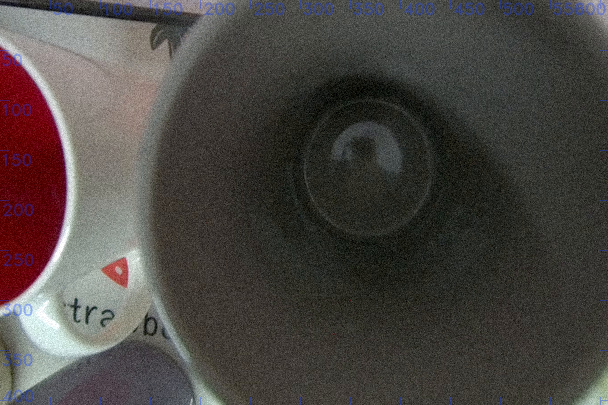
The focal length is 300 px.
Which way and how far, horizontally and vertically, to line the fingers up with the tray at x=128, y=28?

Left by 10.9 cm / up by 7.7 cm

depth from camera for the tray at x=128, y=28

About 15.8 cm

